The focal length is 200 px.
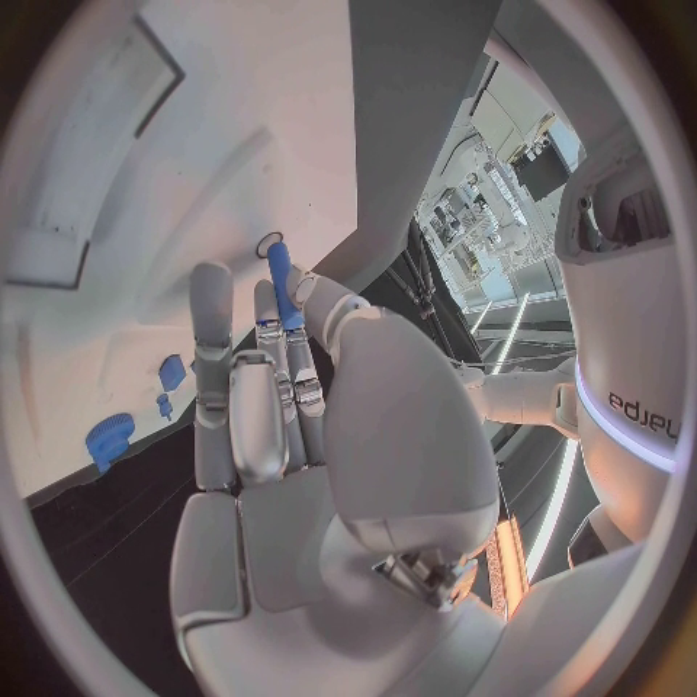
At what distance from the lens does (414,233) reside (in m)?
0.566

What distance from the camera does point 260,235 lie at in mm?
116

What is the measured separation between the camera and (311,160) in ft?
0.310

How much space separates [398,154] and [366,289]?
511mm

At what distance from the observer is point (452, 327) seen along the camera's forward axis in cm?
133.2

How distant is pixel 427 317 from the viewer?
0.642 meters

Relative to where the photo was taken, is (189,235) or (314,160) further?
(314,160)

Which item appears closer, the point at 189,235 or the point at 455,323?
the point at 189,235

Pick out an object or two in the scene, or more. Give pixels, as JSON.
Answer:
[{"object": "thin blue peg", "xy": [278, 280]}, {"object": "gear", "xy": [111, 437]}]

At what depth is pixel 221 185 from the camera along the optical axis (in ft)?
0.219

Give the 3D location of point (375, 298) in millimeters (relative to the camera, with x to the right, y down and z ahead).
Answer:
(117, -135, 660)

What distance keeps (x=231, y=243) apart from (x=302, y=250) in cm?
8.3

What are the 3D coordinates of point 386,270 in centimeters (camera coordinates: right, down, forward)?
(15.7, -21.1, 64.3)

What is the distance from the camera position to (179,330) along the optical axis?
0.117 m

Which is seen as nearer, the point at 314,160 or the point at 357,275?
the point at 314,160

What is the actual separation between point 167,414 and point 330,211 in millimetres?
219

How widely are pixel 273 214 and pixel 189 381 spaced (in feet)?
0.651

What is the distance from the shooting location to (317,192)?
122 mm
